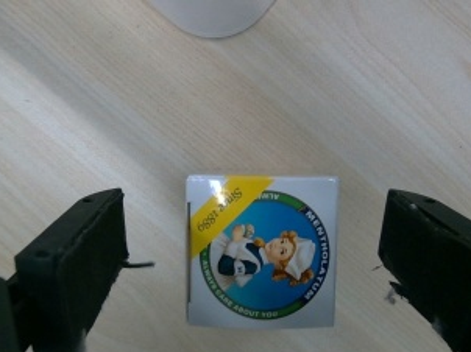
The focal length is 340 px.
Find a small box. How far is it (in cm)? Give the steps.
Pixel: (262, 218)
Endpoints: (262, 176), (262, 327)
Span in pixels = 327 - 176 = 151 px
Actual span ~ 4.5 cm
Depth = focal length * actual span / span in pixels = 340 * 4.5 / 151 = 10.1 cm
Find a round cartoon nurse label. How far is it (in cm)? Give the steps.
Pixel: (264, 260)
Endpoints: (226, 304), (317, 216)
Span in pixels = sqrt((317 - 226)**2 + (304 - 216)**2) = 127 px
Actual span ~ 3.8 cm
Depth = focal length * actual span / span in pixels = 340 * 3.8 / 127 = 10.2 cm
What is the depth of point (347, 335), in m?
0.167
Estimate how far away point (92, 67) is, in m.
0.159
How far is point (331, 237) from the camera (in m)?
0.099
